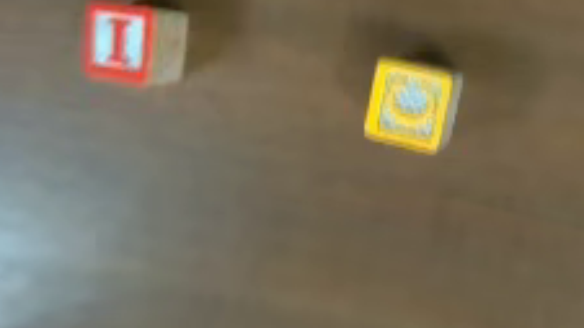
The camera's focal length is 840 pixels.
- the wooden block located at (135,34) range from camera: 13.5 inches
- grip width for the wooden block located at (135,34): 1.6 inches
